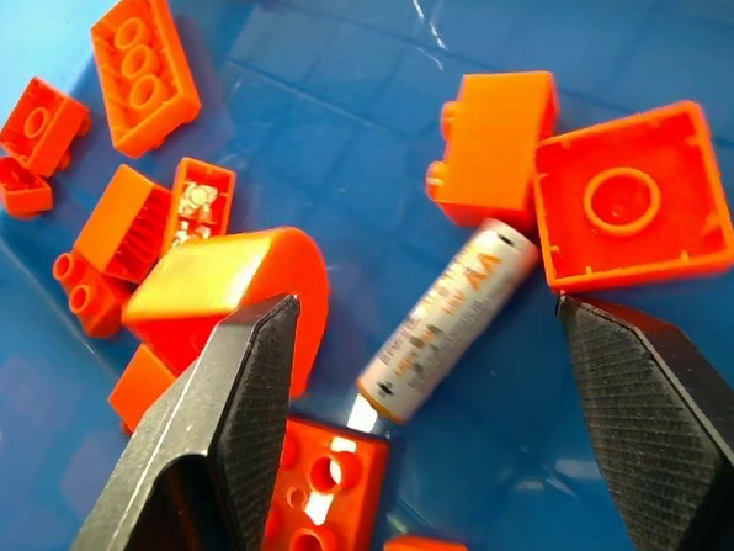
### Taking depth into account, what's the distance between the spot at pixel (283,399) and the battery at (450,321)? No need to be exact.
As the crow flies, the spot at pixel (283,399) to the battery at (450,321) is 41 millimetres.

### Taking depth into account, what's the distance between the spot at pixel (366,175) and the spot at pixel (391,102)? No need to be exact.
As the crow flies, the spot at pixel (366,175) to the spot at pixel (391,102) is 24 millimetres.

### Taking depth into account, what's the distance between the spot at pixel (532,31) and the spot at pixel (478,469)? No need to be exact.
As the crow flies, the spot at pixel (532,31) to the spot at pixel (478,469) is 114 millimetres.

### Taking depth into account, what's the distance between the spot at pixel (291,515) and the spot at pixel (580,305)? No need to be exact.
As the crow flies, the spot at pixel (291,515) to the spot at pixel (580,305) is 79 millimetres.

